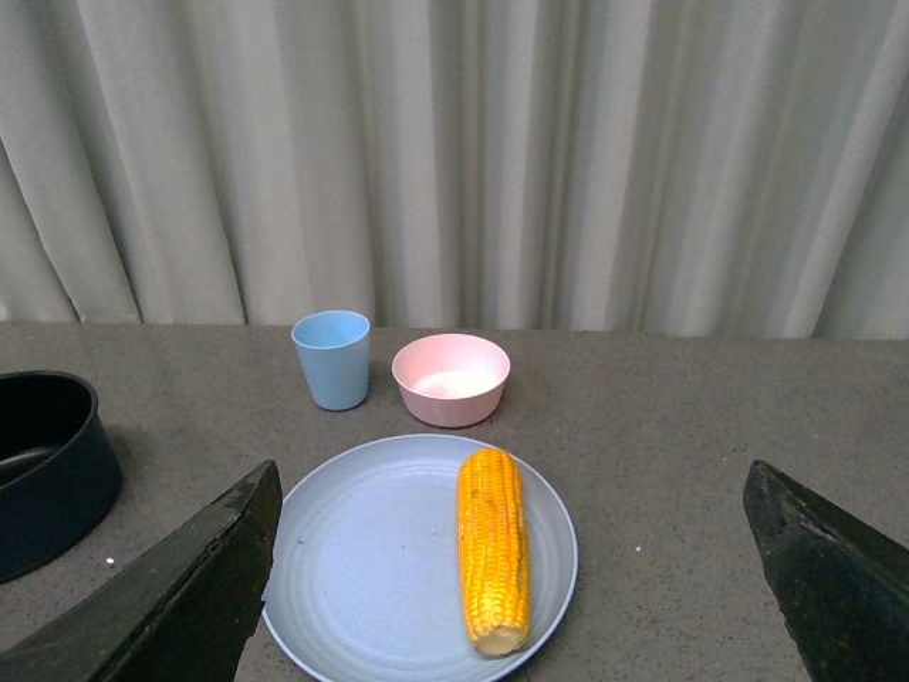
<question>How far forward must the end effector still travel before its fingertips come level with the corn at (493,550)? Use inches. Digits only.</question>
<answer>6.9</answer>
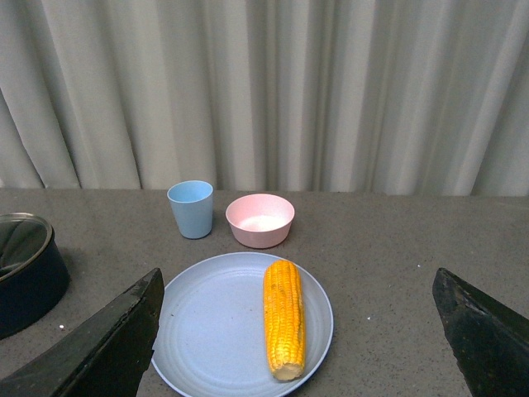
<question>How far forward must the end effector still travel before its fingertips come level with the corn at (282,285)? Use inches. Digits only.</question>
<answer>9.0</answer>
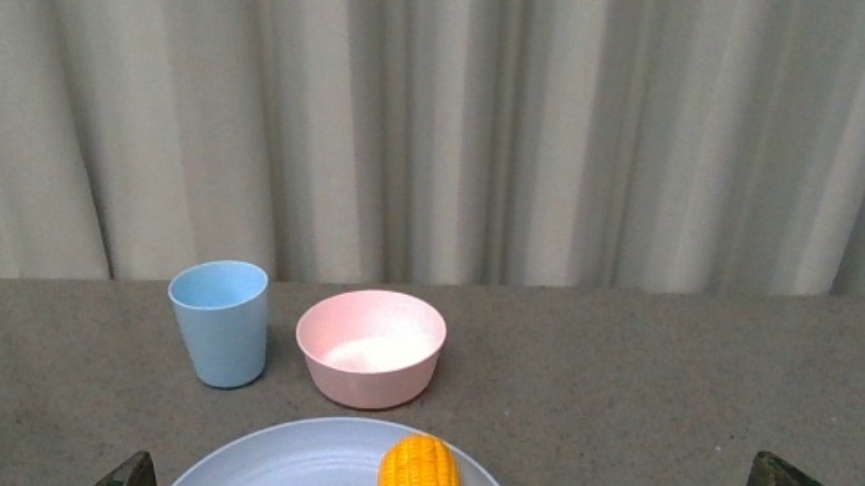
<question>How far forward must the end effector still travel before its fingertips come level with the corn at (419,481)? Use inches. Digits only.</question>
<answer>9.3</answer>
